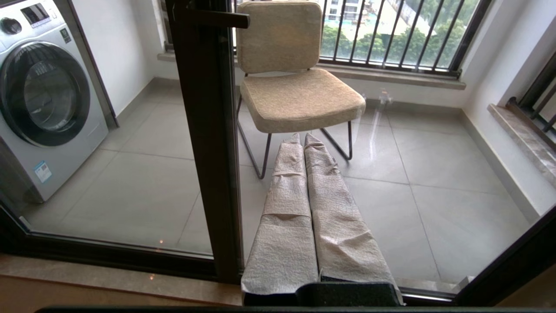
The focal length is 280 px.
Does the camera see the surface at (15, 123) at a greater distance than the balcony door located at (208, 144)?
yes
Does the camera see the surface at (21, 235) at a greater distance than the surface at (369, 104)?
no
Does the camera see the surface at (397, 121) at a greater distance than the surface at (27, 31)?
yes
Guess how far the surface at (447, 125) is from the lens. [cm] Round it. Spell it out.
two hundred six centimetres
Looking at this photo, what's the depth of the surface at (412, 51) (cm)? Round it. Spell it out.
two hundred six centimetres
